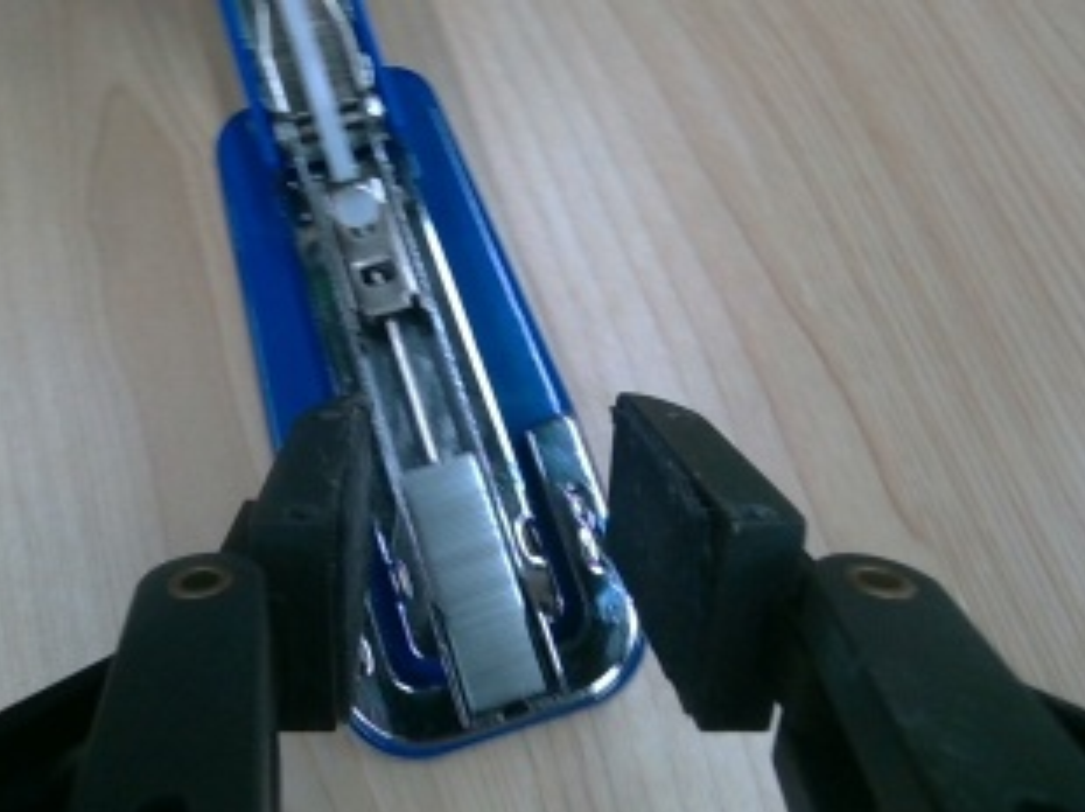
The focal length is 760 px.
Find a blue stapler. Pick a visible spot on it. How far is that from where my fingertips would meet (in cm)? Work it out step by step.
Where the fingertips would meet: pixel (492, 463), depth: about 11.2 cm
Blue stapler: pixel (390, 320), depth: about 13.2 cm
Forward = object depth - fingertip depth = 13.2 - 11.2 = 2.0 cm
Right of the fingertips: about -1.6 cm
Down from the fingertips: about -2.4 cm
Total distance = sqrt(forward^2 + right^2 + down^2) = sqrt(2.0^2 + (-1.6)^2 + (-2.4)^2) = 3.5 cm
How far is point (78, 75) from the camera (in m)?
0.176
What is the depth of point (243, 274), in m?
0.149
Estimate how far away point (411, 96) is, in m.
0.159
